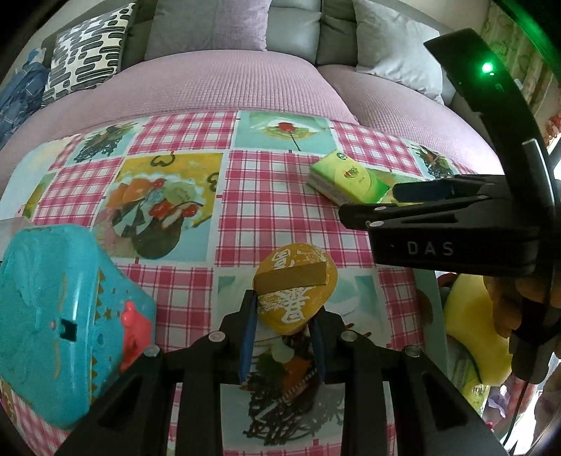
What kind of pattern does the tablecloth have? It has red and white checks with squares showing pictures of fruit and vegetables.
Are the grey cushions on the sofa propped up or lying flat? Propped up
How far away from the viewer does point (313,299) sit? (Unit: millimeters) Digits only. 96
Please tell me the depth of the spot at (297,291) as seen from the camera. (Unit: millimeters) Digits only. 101
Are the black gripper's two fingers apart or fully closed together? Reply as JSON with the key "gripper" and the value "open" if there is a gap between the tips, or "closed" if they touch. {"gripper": "open"}
